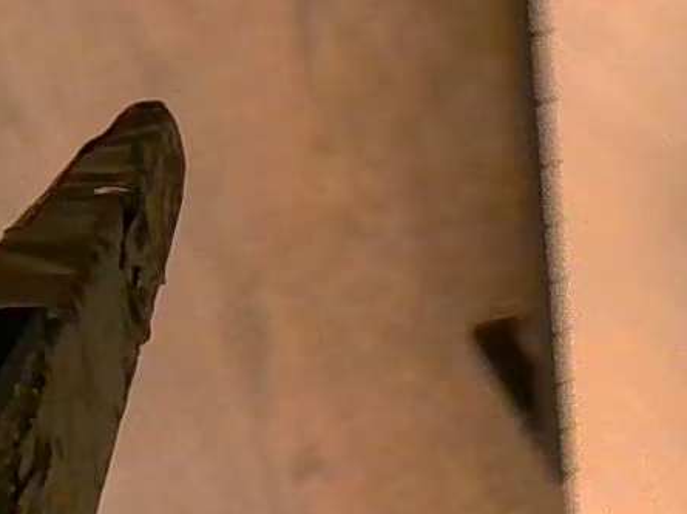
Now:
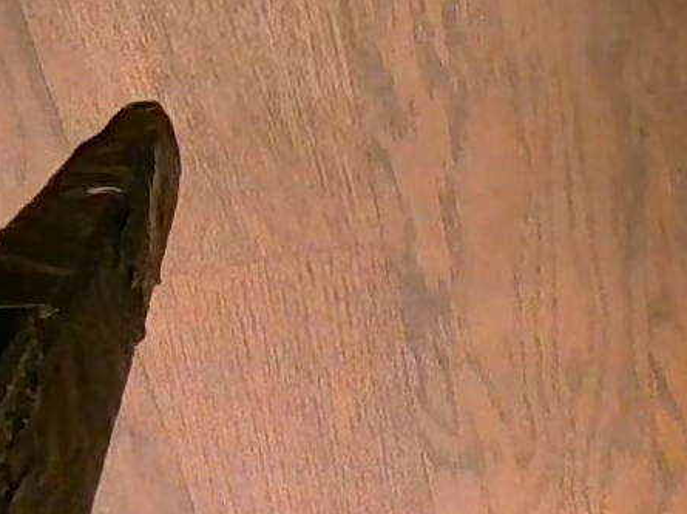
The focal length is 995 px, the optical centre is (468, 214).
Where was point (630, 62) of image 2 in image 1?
[224, 208]
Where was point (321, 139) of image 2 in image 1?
out of view
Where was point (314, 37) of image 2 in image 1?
out of view
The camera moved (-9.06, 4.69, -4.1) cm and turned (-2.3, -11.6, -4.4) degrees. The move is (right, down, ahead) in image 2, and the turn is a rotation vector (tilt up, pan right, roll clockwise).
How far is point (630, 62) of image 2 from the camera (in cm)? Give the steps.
Same point in image 1: (224, 208)
Lens distortion: small
Without the rotation = (224, 208) rotated by (2.3, 11.6, 4.4) degrees = (432, 158)
Disparity in x = 432 − 630 = -198 px
Pixels from centre = 432 − 468 = -36 px
Depth = (focal length × move right − pixels from centre × move ahead) ÷ disparity = (995 × (-9.06) − (-36) × (-4.1)) ÷ (-198) = (-9014.7 − 147.6) ÷ (-198) = -9162.3 ÷ (-198) = 46.3 cm
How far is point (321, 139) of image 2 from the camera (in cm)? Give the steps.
Same point in image 1: out of view, so can't triangulate
Depth by eye ≈ 45.7 cm
